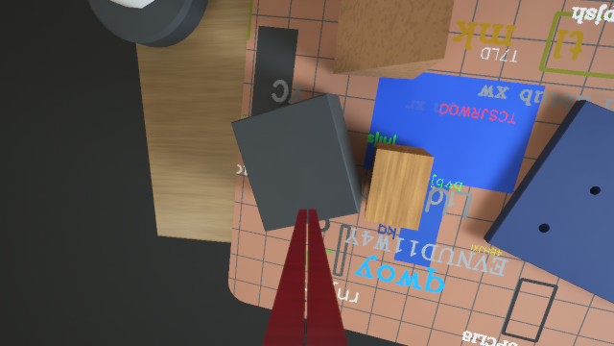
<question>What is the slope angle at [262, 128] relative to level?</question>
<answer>~0°</answer>
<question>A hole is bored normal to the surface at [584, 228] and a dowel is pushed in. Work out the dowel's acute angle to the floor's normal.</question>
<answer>~0°</answer>
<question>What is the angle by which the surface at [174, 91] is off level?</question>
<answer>~0°</answer>
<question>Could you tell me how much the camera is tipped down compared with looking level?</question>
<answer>~73°</answer>
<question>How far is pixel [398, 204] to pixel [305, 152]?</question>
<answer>~6 centimeters</answer>
